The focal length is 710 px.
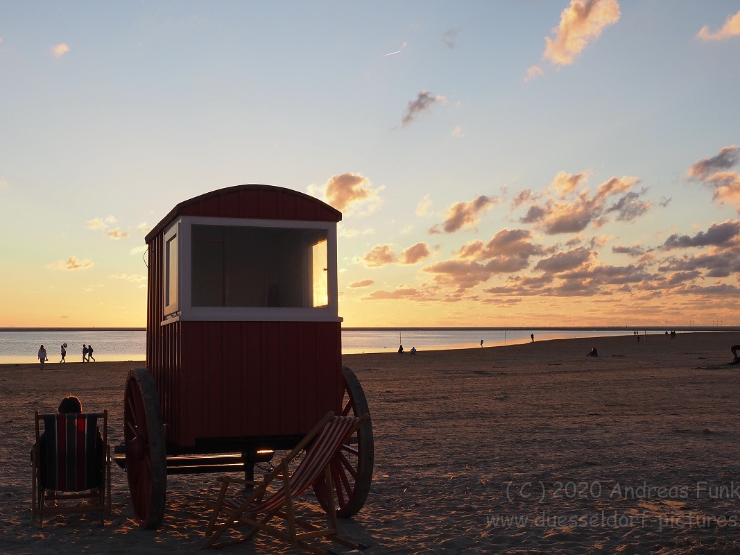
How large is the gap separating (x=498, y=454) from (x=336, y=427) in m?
5.03

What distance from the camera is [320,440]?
576 centimetres

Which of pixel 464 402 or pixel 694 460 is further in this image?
pixel 464 402

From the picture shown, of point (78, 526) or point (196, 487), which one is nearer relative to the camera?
point (78, 526)

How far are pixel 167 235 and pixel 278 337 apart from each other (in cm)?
160

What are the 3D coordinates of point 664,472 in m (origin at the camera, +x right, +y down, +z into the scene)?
(3.59, 2.38, 8.62)

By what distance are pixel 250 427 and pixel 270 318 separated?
102 centimetres

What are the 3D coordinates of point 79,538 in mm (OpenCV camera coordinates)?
(-2555, 2297, 6310)

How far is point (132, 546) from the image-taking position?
602 centimetres

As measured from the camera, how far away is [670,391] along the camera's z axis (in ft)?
62.5

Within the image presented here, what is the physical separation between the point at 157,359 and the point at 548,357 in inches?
1547

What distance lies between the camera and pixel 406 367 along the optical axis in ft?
117

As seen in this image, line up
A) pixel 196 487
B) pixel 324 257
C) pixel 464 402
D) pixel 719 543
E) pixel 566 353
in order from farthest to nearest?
pixel 566 353 → pixel 464 402 → pixel 196 487 → pixel 324 257 → pixel 719 543

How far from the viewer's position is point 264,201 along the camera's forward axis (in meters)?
6.84

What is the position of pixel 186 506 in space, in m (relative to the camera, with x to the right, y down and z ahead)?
(-1.96, 2.45, 7.66)

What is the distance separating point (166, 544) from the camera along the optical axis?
19.9ft

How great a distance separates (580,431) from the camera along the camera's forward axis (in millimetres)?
12087

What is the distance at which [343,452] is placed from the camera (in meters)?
7.89

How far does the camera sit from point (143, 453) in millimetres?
6633

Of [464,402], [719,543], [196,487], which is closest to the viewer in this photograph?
[719,543]

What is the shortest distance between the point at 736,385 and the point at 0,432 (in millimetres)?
18677

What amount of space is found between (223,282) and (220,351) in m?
1.61
